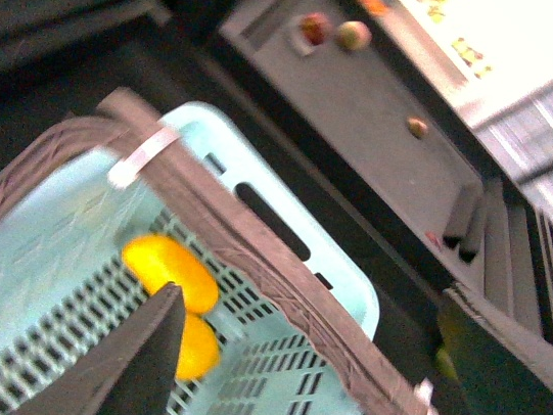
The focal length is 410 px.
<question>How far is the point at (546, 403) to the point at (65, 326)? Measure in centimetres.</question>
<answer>Best guess: 42.6cm.</answer>
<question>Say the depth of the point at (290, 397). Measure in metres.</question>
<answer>I'd say 0.388m.</answer>
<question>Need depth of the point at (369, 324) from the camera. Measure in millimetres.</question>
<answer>Depth: 401mm.</answer>
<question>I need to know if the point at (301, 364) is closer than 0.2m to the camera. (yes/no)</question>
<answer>no</answer>
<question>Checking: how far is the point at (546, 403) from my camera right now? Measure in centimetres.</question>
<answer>Somewhere near 6.7cm.</answer>
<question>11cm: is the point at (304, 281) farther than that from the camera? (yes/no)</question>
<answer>yes</answer>
